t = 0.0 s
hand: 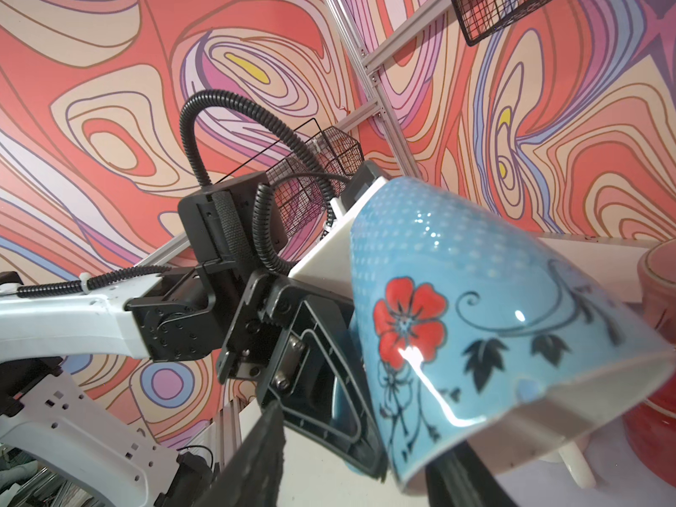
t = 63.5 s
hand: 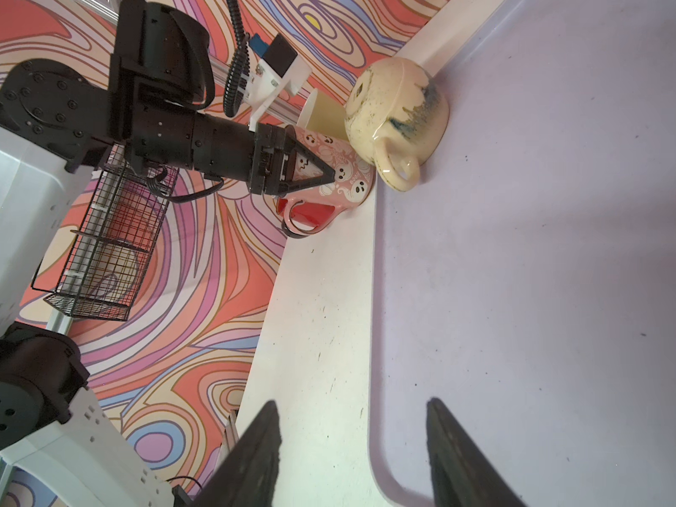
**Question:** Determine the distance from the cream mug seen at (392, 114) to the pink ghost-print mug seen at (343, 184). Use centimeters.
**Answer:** 12.4

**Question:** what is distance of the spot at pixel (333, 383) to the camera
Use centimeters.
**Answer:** 34.6

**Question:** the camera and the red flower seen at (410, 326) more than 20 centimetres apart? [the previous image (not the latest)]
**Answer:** nope

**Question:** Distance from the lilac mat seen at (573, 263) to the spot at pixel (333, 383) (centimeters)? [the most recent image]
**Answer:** 27.4

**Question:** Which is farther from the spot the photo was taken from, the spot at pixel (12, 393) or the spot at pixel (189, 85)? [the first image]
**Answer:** spot at pixel (189, 85)

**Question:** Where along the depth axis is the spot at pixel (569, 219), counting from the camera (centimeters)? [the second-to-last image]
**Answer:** 53.8

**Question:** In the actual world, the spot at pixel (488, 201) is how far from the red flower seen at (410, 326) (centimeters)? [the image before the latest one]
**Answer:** 71.2

